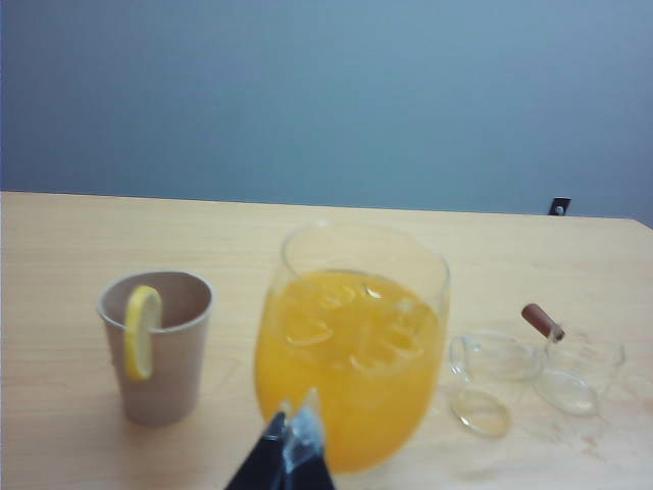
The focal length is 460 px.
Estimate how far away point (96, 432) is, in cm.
32.0
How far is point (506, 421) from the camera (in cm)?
37.7
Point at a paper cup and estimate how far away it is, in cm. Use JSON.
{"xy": [157, 346], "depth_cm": 28.7}
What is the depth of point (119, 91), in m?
1.499
